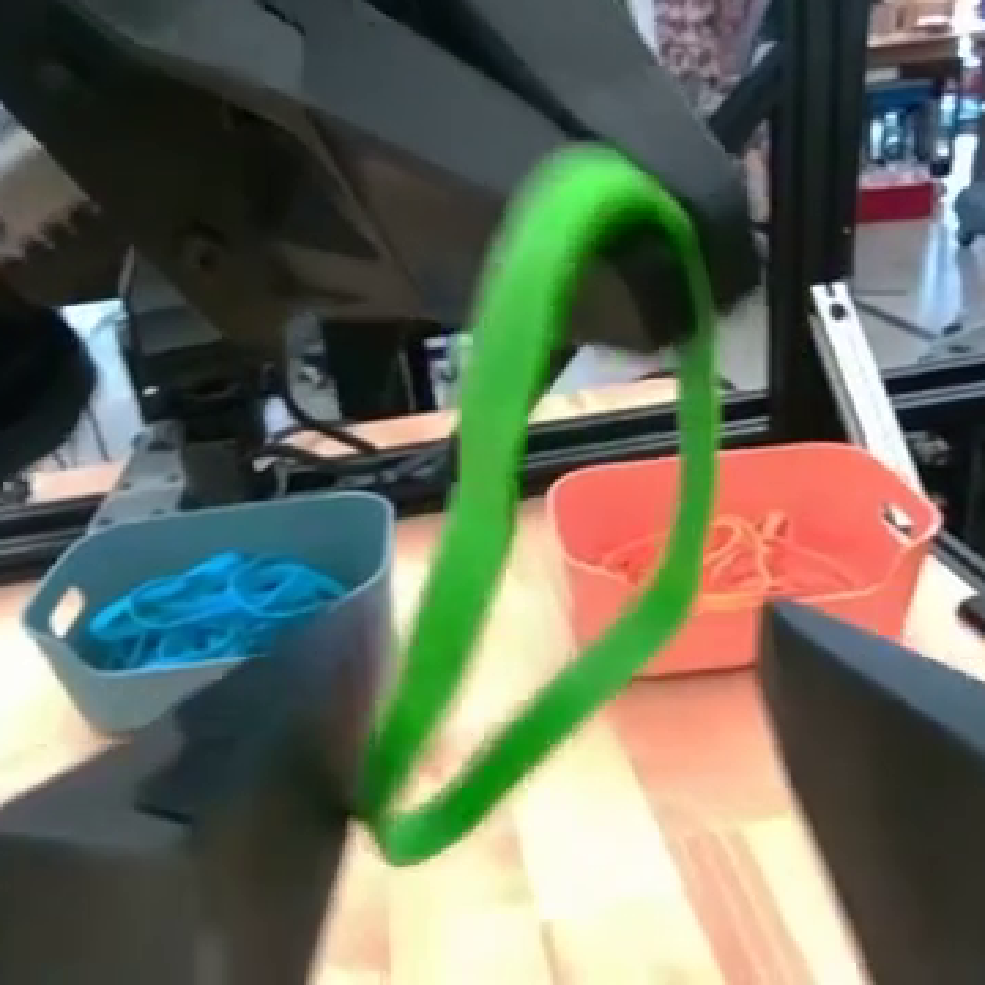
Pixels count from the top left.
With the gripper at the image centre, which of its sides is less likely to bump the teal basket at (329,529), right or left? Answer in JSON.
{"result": "right"}
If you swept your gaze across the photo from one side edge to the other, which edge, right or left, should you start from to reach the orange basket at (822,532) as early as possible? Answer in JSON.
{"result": "right"}
